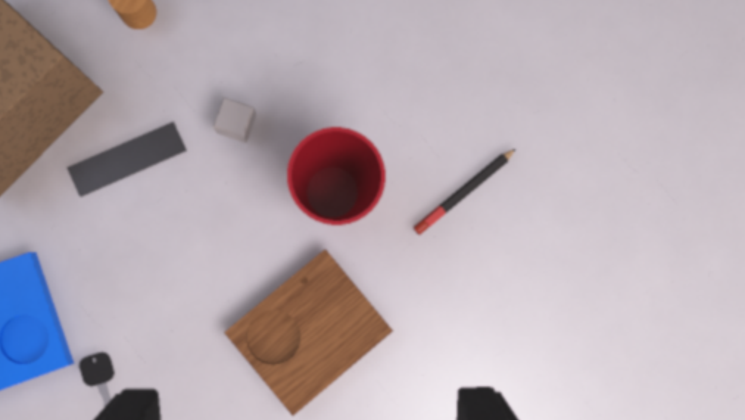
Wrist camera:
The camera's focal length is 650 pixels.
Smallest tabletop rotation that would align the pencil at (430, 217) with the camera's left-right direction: 40 degrees
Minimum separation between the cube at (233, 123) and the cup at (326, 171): 5.3 cm
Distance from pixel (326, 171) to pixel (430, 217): 9.1 cm
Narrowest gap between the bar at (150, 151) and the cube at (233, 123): 2.7 cm
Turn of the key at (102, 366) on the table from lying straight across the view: 73 degrees
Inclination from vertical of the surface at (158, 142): 90 degrees
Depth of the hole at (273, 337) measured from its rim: 0.7 cm
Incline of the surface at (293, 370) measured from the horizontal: 0 degrees
